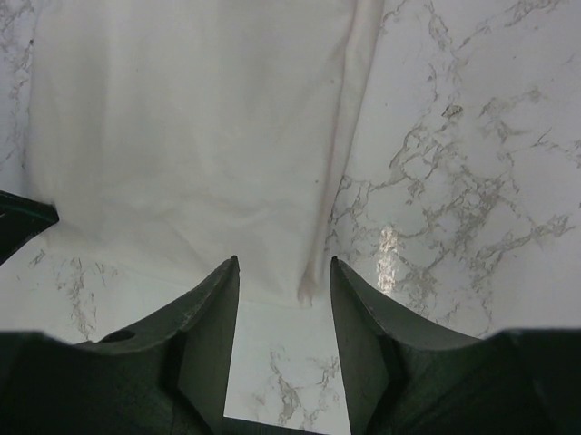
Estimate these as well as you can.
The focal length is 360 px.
1. how far is the hand from the white cloth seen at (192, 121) at the finger tips
[a] 69.3cm
[b] 7.0cm
[c] 32.3cm
[d] 15.1cm
[d]
